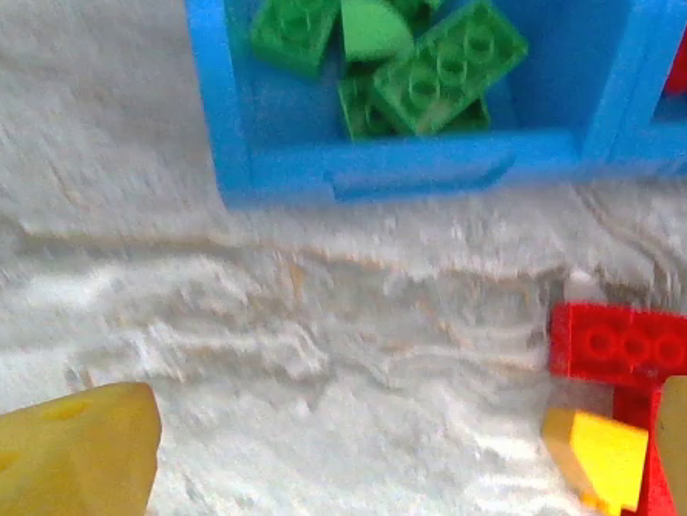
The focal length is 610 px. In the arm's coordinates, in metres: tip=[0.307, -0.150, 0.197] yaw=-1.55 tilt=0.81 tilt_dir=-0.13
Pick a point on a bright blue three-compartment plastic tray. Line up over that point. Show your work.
Bright blue three-compartment plastic tray: pixel (406, 167)
Where the gripper would land: (337, 410)
Gap right in the image: about 0.020 m
Gap up in the image: about 0.088 m
Image right, in the arm's axes = (cos(yaw), sin(yaw)) = (cos(-1.55), sin(-1.55)) = (0.021, -1.000)
Image up, in the arm's axes = (-sin(yaw), cos(yaw)) = (1.000, 0.021)
Move = gap right * image right + gap up * image up = 0.020 * (0.021, -1.000) + 0.088 * (1.000, 0.021) = (0.088, -0.018) m
New position = tip + move = (0.307, -0.150) + (0.088, -0.018) = (0.395, -0.168) m
Length of the move = sqrt(0.088^2 + (-0.018)^2) = 0.090 m
Lined up already (within 0.02 m)? 0.090 >= 0.02, so no
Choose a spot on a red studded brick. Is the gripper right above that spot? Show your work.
Red studded brick: pixel (627, 343)
Where the gripper would land: (337, 410)
Gap right in the image: about 0.123 m
Gap up in the image: about 0.027 m
Image right, in the arm's axes = (cos(yaw), sin(yaw)) = (cos(-1.55), sin(-1.55)) = (0.021, -1.000)
Image up, in the arm's axes = (-sin(yaw), cos(yaw)) = (1.000, 0.021)
Move = gap right * image right + gap up * image up = 0.123 * (0.021, -1.000) + 0.027 * (1.000, 0.021) = (0.030, -0.122) m
New position = tip + move = (0.307, -0.150) + (0.030, -0.122) = (0.337, -0.272) m
Length of the move = sqrt(0.030^2 + (-0.122)^2) = 0.126 m
Lined up (within 0.02 m)? 0.126 >= 0.02, so no
